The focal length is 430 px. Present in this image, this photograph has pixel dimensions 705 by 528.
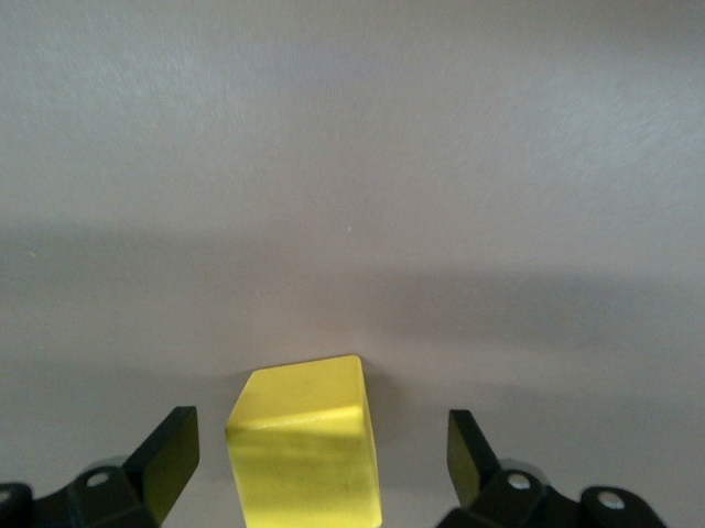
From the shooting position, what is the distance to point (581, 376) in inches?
7.64

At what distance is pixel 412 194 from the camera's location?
17.9 cm

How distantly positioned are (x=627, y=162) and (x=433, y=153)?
8.2 centimetres

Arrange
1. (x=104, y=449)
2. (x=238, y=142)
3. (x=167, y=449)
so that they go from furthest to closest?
(x=104, y=449) > (x=238, y=142) > (x=167, y=449)

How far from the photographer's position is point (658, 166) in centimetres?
17.8

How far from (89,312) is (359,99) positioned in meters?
0.148

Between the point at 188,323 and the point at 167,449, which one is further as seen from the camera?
the point at 188,323

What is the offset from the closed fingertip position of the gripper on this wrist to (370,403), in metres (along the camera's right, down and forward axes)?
(0.018, 0.003, 0.031)

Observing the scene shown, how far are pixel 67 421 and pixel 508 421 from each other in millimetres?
204

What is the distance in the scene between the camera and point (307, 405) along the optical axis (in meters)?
0.158

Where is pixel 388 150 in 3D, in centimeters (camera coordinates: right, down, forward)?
(1.4, -4.8, 17.6)

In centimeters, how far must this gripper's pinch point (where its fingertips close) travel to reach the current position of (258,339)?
4.9

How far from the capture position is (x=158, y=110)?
17.2cm

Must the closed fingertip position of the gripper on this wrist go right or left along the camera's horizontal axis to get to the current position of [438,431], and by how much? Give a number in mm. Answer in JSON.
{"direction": "right", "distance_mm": 50}

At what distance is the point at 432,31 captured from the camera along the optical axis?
0.168 m

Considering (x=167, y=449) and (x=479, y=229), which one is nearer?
(x=167, y=449)

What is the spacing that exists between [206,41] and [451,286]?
14.2 centimetres

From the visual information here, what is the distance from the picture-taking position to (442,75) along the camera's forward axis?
0.561 ft

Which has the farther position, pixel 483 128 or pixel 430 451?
pixel 430 451

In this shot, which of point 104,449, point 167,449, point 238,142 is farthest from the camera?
point 104,449

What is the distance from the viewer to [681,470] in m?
0.203

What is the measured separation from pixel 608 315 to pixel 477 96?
0.112m

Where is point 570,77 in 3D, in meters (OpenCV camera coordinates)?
(0.087, -0.077, 0.172)

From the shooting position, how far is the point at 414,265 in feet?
0.604

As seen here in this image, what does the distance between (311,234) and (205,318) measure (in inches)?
2.35

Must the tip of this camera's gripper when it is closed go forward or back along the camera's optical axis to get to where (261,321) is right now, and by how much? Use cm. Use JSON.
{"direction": "forward", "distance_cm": 2.4}

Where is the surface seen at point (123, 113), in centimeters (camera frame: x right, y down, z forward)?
(-9.4, -6.2, 17.2)
